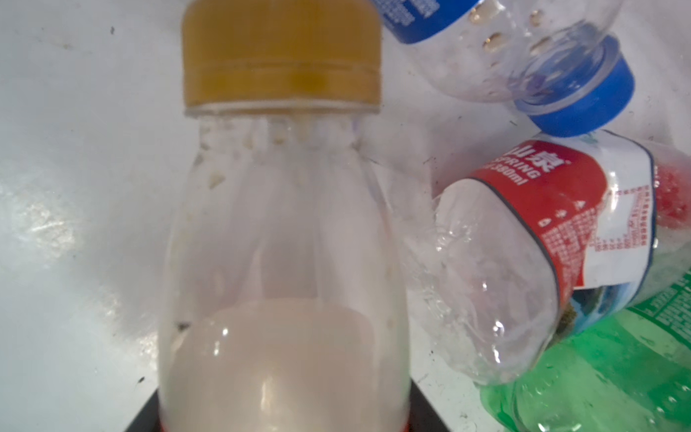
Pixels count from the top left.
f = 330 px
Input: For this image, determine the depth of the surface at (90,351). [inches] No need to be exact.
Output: 4 inches
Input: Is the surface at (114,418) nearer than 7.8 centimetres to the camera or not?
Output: Nope
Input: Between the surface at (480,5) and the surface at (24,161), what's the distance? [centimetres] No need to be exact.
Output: 13 centimetres
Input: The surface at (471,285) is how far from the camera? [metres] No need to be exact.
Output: 0.11 metres
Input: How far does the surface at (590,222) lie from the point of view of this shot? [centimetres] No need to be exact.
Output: 12 centimetres
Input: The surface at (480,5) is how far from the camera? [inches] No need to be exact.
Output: 3 inches
